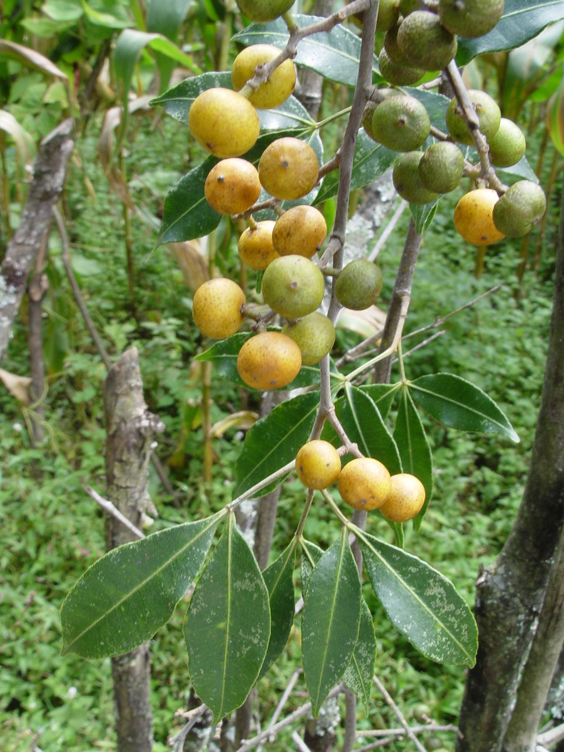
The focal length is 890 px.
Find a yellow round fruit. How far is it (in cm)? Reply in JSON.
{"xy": [223, 122], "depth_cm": 27.4}
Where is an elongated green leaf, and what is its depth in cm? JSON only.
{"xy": [228, 625], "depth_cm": 33.4}
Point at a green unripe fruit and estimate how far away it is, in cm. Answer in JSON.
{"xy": [292, 286], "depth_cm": 27.3}
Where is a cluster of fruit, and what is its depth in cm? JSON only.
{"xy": [360, 481], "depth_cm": 31.1}
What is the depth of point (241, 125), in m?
0.277
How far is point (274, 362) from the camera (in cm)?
28.4
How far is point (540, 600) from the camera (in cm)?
44.5
